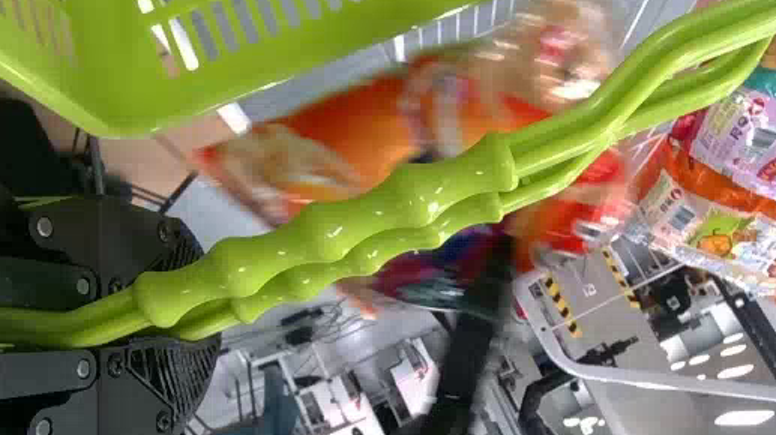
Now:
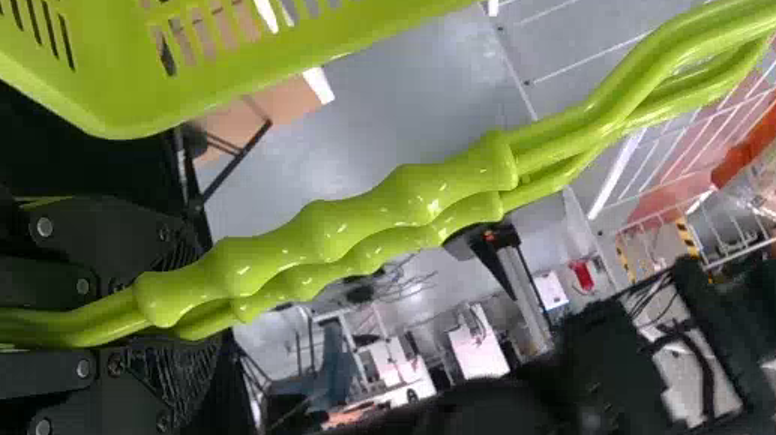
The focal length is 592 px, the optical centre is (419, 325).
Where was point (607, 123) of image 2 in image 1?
moved
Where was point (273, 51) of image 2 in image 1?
moved
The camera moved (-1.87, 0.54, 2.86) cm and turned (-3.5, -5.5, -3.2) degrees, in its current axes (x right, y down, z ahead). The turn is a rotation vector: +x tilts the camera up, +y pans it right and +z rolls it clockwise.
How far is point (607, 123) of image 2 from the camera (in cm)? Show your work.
Same point in image 1: it moved, so can't triangulate
Depth by eye: about 14.0 cm
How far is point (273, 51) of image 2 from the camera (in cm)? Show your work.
Same point in image 1: it moved, so can't triangulate
Depth by eye: about 29.9 cm
